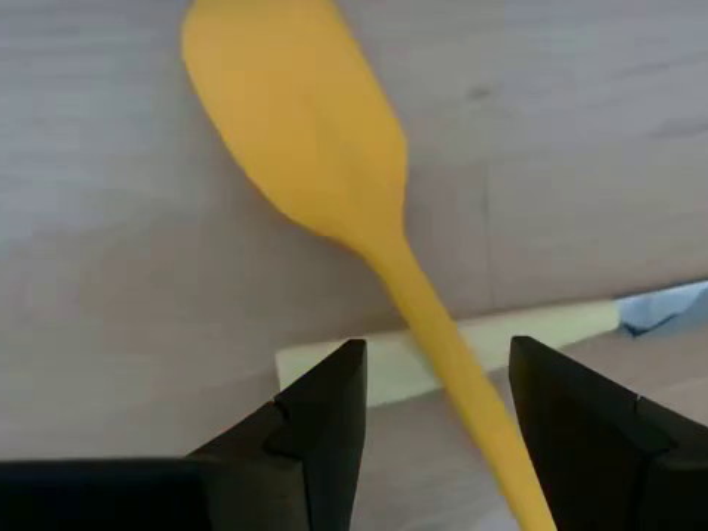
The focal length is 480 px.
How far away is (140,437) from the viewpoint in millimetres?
133

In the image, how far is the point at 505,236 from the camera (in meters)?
0.14

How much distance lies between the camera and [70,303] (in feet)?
0.40

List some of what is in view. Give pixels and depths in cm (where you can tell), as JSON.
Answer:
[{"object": "yellow spatula", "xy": [301, 124], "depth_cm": 11.1}, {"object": "pale-handled knife", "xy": [534, 332]}]

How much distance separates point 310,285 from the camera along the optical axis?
132 millimetres

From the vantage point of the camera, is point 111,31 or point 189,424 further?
point 189,424

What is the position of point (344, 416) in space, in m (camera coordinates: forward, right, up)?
(0.079, -0.001, -0.025)

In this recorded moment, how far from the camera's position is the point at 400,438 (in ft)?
0.50

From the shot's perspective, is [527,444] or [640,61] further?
[640,61]

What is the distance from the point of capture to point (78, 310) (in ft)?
0.40

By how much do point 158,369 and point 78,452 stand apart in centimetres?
3.1

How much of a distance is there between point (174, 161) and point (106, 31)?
1.17 inches

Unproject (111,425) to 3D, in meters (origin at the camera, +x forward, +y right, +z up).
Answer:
(0.130, -0.064, -0.043)

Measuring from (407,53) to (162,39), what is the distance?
5.8cm

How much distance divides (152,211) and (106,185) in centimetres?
1.1

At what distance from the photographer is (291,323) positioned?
5.26 inches

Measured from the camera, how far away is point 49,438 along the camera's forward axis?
128mm

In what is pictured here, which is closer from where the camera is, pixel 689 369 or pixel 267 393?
pixel 267 393
